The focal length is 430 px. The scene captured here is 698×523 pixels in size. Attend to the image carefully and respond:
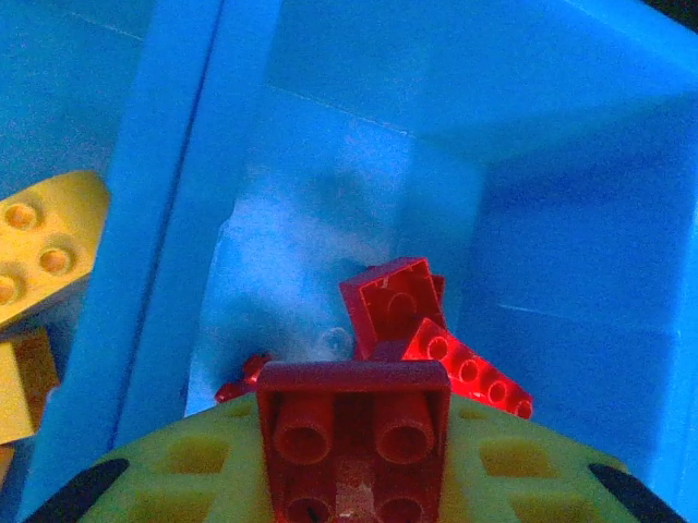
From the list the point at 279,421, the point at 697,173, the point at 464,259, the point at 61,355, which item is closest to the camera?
the point at 279,421

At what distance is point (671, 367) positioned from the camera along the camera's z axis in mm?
126

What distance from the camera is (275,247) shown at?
0.194 m

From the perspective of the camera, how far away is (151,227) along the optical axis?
79 millimetres

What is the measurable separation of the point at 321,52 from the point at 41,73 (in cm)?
11.0

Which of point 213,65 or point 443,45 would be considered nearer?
point 213,65

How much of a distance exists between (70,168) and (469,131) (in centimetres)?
16.9

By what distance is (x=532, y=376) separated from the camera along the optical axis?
173 millimetres

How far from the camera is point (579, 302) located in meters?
0.160

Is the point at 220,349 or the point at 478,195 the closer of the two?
the point at 220,349

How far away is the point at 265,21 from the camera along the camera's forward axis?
86 millimetres

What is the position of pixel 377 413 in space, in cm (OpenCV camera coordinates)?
(0.5, 2.4, 6.6)

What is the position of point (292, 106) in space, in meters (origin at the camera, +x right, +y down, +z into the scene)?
(-0.026, -0.071, 0.193)

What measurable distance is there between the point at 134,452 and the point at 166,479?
0.010 metres

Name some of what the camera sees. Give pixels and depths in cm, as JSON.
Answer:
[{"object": "red brick", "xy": [351, 430], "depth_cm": 6.9}, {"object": "yellows", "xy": [44, 245], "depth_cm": 13.2}, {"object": "wall", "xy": [180, 218], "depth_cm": 8.0}]

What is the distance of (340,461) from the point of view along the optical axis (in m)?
0.070

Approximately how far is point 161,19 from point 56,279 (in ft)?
0.309

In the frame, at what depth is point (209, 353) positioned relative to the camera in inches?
7.26
